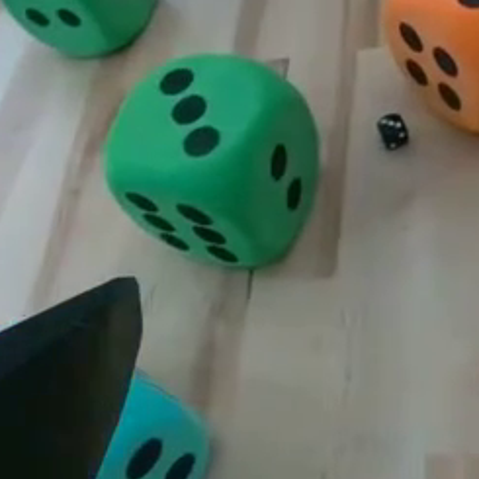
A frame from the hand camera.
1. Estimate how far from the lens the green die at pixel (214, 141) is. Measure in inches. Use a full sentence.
The green die at pixel (214, 141) appears at a camera distance of 10.8 inches.
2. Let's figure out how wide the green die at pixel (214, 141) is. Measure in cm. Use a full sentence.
The real width of the green die at pixel (214, 141) is roughly 10.4 centimetres.
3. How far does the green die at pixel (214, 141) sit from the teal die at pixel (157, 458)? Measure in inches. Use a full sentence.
The teal die at pixel (157, 458) and the green die at pixel (214, 141) sit about 5.0 inches from each other.
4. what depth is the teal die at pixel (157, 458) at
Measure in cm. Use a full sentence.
The camera is separated from the teal die at pixel (157, 458) by 23.5 centimetres.
